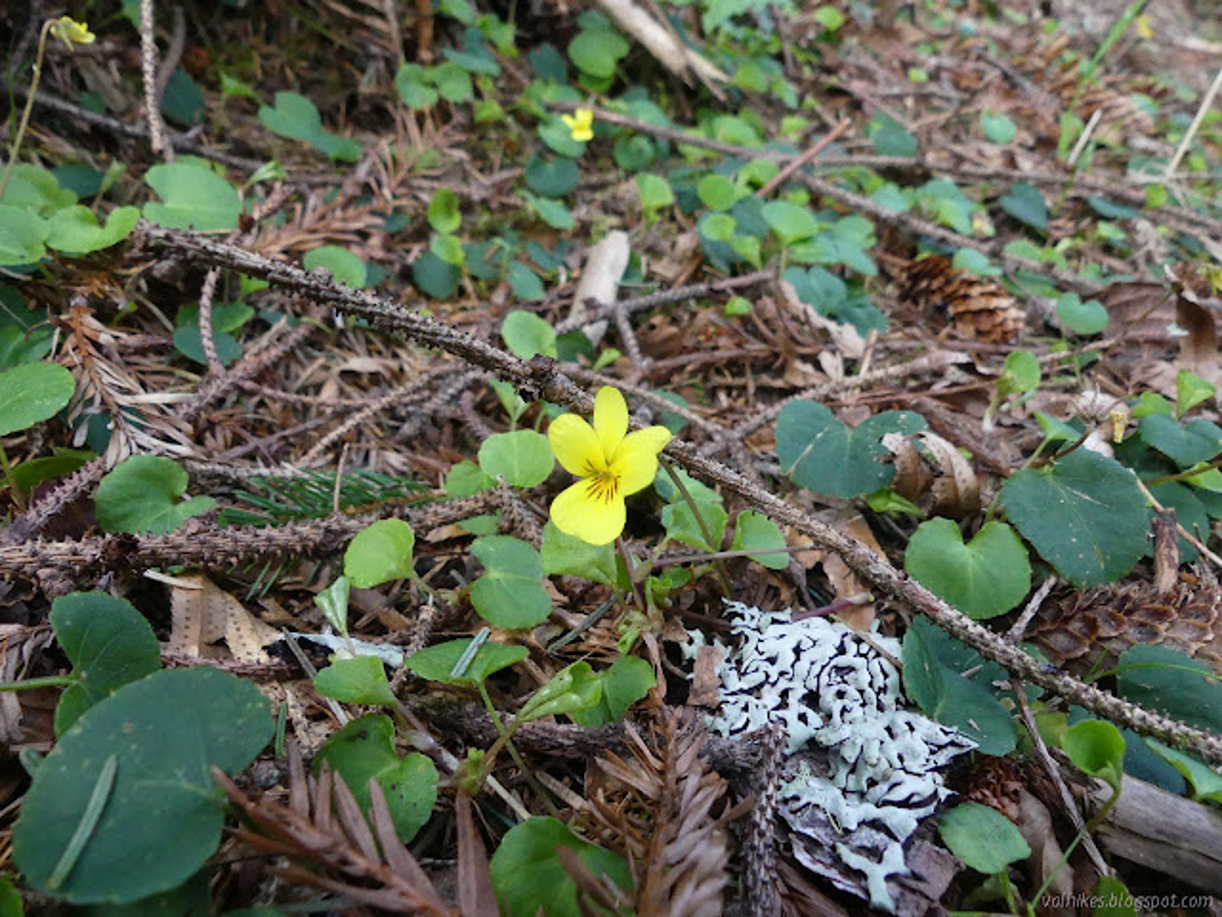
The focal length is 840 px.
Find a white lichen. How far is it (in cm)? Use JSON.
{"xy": [844, 728], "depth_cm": 11.5}
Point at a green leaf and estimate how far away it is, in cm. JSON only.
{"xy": [142, 786], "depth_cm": 9.0}
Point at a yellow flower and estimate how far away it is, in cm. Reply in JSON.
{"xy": [602, 467], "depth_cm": 11.6}
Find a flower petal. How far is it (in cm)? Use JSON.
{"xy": [589, 514], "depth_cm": 11.1}
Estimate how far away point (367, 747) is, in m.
0.105
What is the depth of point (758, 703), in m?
0.118
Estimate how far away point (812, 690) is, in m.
0.121
